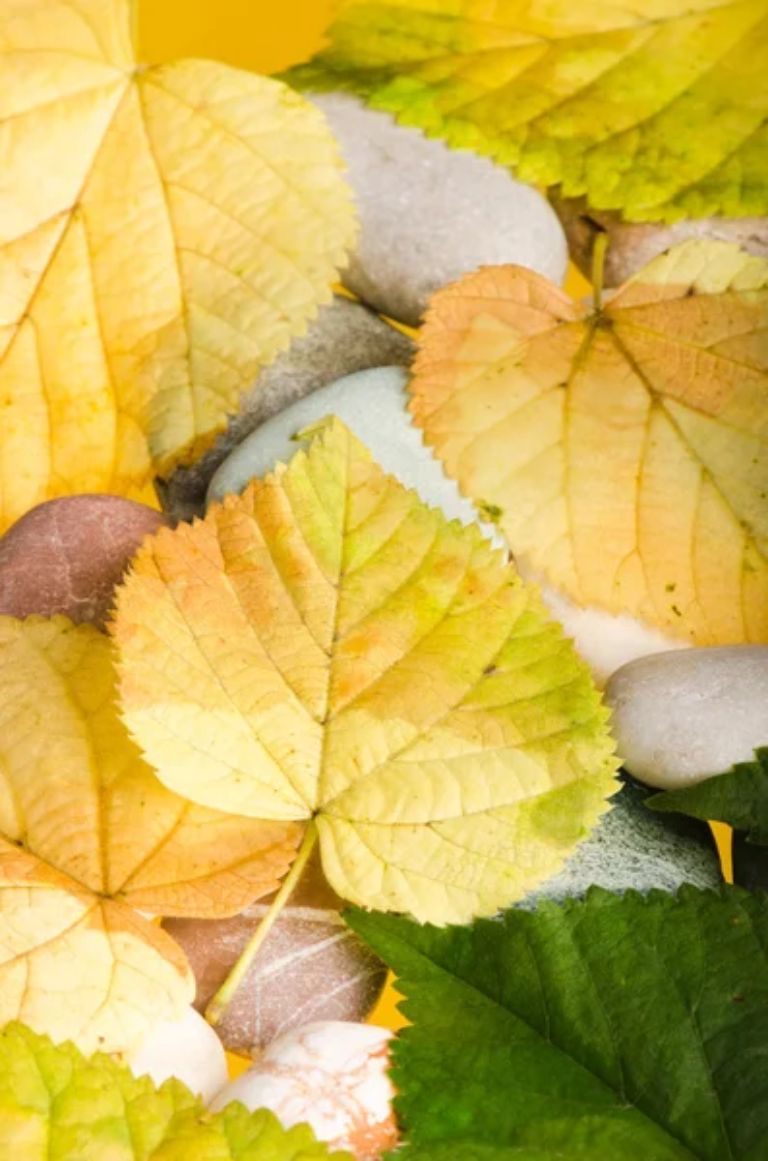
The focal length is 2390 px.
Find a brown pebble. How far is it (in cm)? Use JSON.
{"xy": [283, 966], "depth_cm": 33.6}
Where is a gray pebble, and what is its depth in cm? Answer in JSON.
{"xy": [432, 211], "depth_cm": 38.2}
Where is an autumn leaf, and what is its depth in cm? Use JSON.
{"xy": [364, 687], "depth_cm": 32.7}
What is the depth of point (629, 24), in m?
0.388
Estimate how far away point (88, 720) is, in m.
0.330
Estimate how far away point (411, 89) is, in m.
0.384
